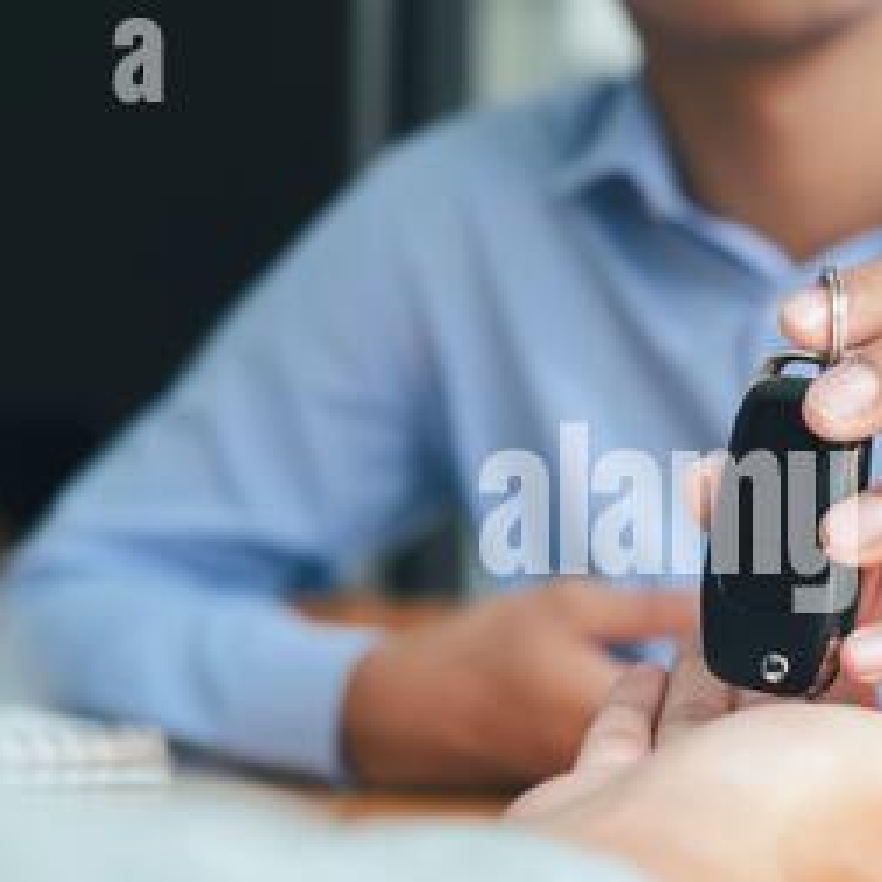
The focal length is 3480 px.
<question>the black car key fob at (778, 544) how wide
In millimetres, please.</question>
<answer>approximately 34 millimetres</answer>
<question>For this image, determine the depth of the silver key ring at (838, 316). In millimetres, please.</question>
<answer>approximately 812 millimetres</answer>
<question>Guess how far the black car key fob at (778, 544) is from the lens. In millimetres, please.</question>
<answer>approximately 804 millimetres</answer>
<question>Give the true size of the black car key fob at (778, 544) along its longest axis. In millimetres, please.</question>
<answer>approximately 78 millimetres</answer>
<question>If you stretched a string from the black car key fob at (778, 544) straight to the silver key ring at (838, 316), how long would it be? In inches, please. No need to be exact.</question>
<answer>approximately 2 inches</answer>
